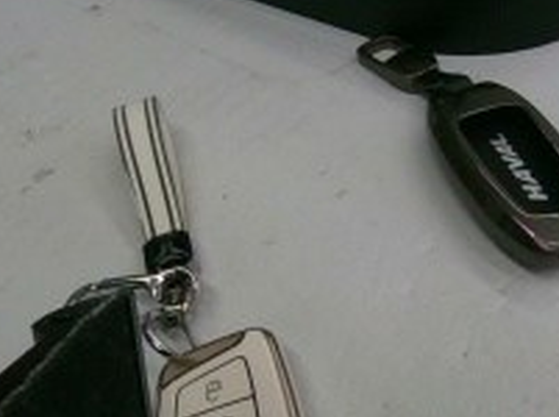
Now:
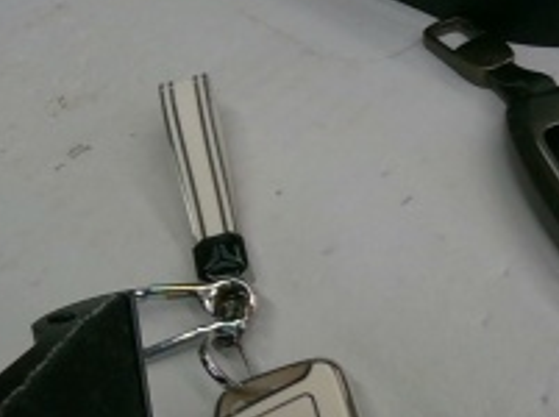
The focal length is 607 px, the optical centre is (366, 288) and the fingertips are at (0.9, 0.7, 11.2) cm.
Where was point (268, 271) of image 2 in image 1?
[213, 263]
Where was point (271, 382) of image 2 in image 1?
[208, 350]
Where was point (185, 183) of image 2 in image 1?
[136, 190]
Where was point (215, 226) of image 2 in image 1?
[164, 225]
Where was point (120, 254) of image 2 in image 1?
[79, 259]
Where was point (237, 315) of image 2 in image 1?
[182, 299]
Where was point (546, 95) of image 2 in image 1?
[464, 93]
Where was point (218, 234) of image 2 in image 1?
[166, 232]
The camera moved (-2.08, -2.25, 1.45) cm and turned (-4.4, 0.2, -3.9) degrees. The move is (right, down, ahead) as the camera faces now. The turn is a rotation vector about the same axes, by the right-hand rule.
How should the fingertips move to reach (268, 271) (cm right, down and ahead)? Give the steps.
Same point in image 1: (213, 263)
Lens distortion: small
Without the rotation = (213, 263) rotated by (4.4, -0.2, 3.9) degrees = (213, 206)
Shift in y = 206 − 271 = -65 px
Pixels from centre = 206 − 288 = -82 px
Depth = (focal length × move down − pixels from centre × move ahead) / shift = (607 × (-2.25) − (-82) × 1.45) / (-65) = (-1365.75 − (-118.9)) / (-65) = -1246.85 / (-65) = 19.2 cm
Right of the camera = (x − centre x) × depth / focal length = (268 − 366) × 19.2 / 607 = -3.1 cm
Down from the camera = (y − centre y) × depth / focal length = (271 − 288) × 19.2 / 607 = -0.5 cm
From the fingertips = (right, down, depth) − fingertips = (-3.1, -0.5, 19.2) − (0.9, 0.7, 11.2) = (-4.0, -1.2, 8.0) cm
If I closed now, would that point be between the fingertips? no
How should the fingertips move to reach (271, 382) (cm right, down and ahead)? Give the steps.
Same point in image 1: (208, 350)
Lens distortion: small
Without the rotation = (208, 350) rotated by (4.4, -0.2, 3.9) degrees = (204, 292)
Shift in y = 292 − 382 = -90 px
Pixels from centre = 292 − 288 = 4 px
Depth = (focal length × move down − pixels from centre × move ahead) / shift = (607 × (-2.25) − 4 × 1.45) / (-90) = (-1365.75 − 5.8) / (-90) = -1371.55 / (-90) = 15.2 cm
Right of the camera = (x − centre x) × depth / focal length = (271 − 366) × 15.2 / 607 = -2.4 cm
Down from the camera = (y − centre y) × depth / focal length = (382 − 288) × 15.2 / 607 = 2.4 cm
From the fingertips = (right, down, depth) − fingertips = (-2.4, 2.4, 15.2) − (0.9, 0.7, 11.2) = (-3.3, 1.7, 4.0) cm
If I closed now, would that point be between the fingertips? no
